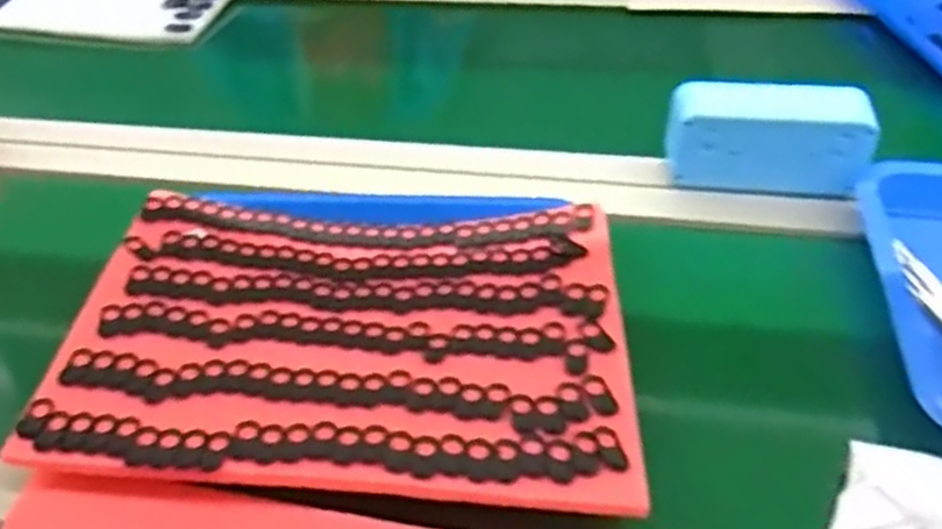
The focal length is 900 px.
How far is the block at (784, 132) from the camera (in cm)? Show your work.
Endpoints: (664, 132), (879, 142)
True span ≈ 16.6 cm
Apparent span = √((879 - 664)² + (142 - 132)²) = 215 px
Depth = focal length · true span / apparent span = 900 · 16.6 / 215 = 69.5 cm
